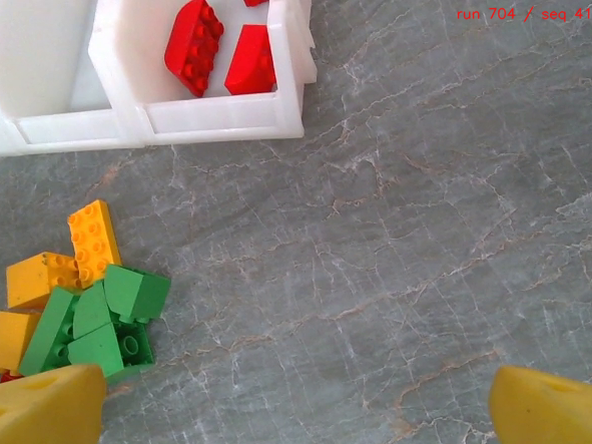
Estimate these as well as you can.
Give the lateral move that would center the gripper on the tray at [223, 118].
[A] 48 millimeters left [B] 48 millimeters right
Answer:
[A]
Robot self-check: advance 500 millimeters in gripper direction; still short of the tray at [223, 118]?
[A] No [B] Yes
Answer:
[A]
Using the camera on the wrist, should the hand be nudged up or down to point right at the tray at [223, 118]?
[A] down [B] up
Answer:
[B]
